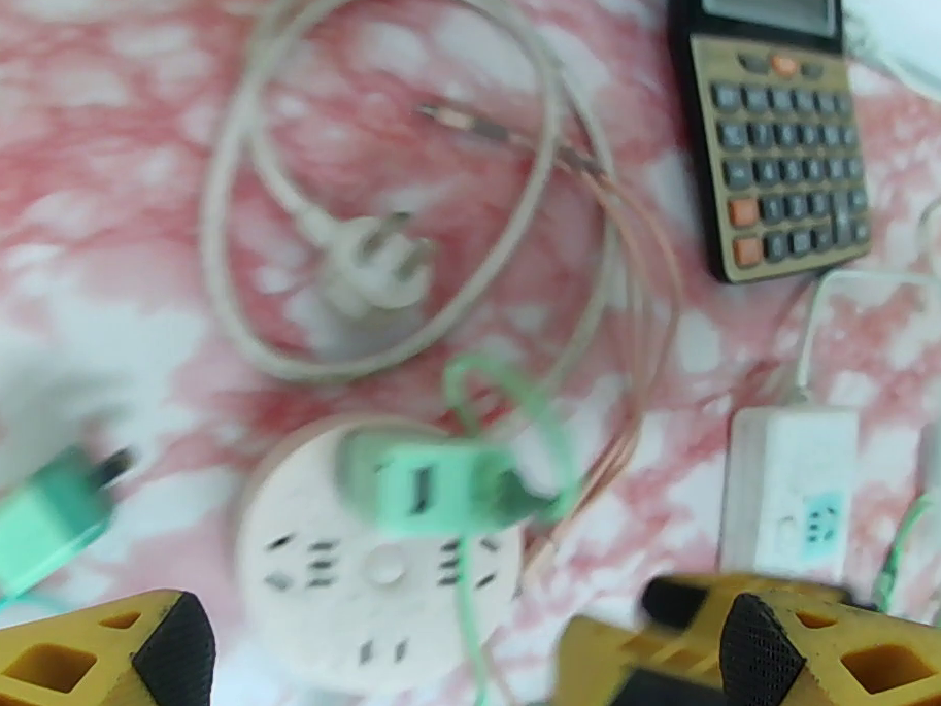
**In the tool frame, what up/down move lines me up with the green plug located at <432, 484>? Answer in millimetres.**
In the tool frame, the vertical correction needed to align with the green plug located at <432, 484> is 47 mm down.

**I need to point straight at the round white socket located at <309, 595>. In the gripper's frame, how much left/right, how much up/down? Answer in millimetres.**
To line the gripper up with the round white socket located at <309, 595> in its own frame, it should move 41 mm left and 98 mm down.

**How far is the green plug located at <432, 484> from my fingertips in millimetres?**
About 92 mm from the green plug located at <432, 484>.

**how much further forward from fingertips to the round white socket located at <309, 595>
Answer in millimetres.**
That'd be 80 mm.

